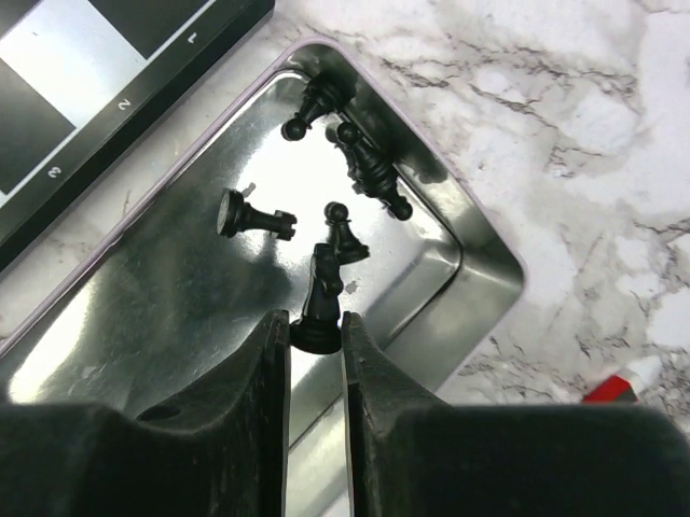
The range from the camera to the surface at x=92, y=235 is 17 centimetres.
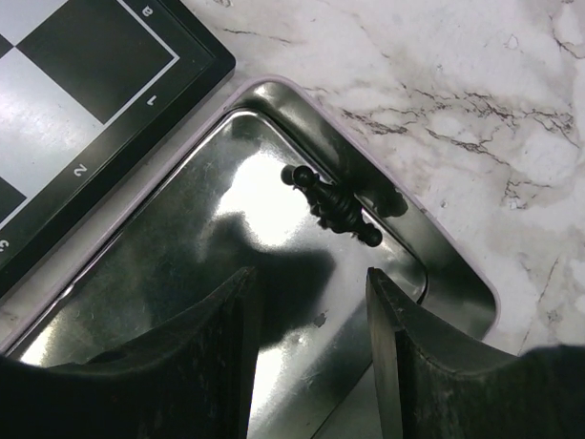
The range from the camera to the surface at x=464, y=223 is 19 centimetres.
